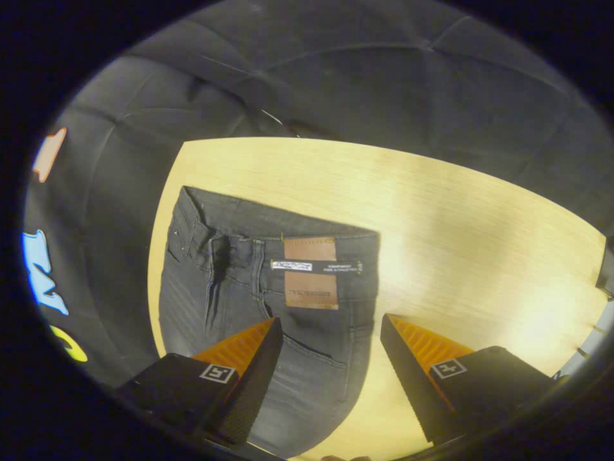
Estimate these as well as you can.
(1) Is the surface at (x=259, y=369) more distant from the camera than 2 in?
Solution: yes
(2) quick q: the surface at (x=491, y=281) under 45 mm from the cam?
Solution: no
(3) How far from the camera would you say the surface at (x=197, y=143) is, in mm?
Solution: 333 mm
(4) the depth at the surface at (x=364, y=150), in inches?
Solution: 6.1 in
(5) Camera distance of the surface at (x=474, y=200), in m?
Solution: 0.105 m
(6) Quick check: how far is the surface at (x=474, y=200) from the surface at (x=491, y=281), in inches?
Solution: 2.5 in
